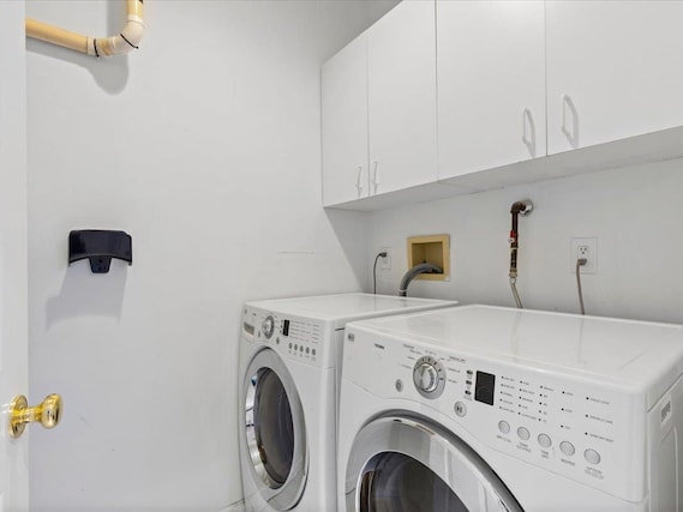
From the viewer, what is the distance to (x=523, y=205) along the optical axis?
134 cm

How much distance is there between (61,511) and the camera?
1.23 meters

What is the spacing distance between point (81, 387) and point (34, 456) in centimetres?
22

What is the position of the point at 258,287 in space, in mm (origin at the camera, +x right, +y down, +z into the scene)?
(-347, 131, 1642)

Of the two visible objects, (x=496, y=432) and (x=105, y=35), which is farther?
(x=105, y=35)

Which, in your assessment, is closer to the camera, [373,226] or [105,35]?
[105,35]

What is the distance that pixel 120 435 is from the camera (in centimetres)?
134

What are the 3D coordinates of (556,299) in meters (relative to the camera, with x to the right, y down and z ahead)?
(0.72, 0.14, 1.27)

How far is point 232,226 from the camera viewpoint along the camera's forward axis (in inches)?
62.4

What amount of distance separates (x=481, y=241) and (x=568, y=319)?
0.49 metres

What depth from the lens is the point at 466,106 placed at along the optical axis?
1.16 m

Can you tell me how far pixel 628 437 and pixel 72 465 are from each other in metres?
1.50

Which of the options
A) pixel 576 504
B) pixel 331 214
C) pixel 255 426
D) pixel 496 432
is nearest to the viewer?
pixel 576 504

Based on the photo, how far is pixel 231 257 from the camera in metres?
1.58

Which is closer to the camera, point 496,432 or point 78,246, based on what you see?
point 496,432

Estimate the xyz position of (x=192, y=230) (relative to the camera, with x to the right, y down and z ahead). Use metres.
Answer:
(-0.56, -0.10, 1.49)

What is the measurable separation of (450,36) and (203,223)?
1086mm

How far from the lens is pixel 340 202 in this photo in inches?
68.3

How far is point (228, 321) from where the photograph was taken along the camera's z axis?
156 cm

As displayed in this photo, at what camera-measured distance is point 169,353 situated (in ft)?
4.71

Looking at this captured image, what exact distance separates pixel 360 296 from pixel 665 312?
106 centimetres

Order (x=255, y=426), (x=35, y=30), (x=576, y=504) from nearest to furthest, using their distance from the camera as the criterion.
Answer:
(x=576, y=504) → (x=35, y=30) → (x=255, y=426)

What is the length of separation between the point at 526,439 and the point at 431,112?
1.02 metres
